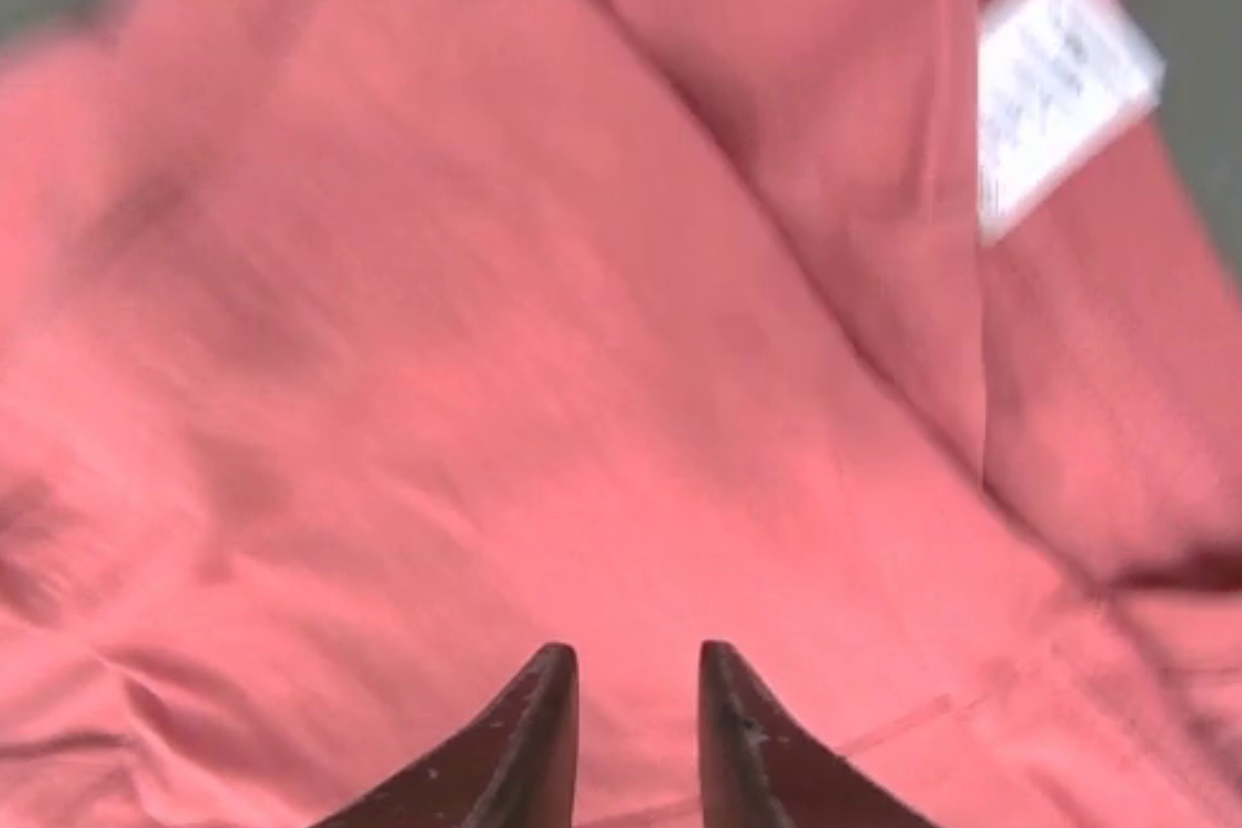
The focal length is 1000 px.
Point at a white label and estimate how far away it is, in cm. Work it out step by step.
Position in the image: (1062, 85)
Endpoints: (979, 35), (1085, 162)
Size in the image = √((1085 - 979)² + (162 - 35)²) = 165 px
Actual size ≈ 2.6 cm
Distance from the camera = focal length · actual size / size in the image = 1000 · 2.6 / 165 = 15.8 cm
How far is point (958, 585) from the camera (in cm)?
19.3
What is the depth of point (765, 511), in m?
0.193
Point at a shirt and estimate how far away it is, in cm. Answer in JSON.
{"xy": [483, 359], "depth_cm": 19.3}
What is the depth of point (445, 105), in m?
0.172
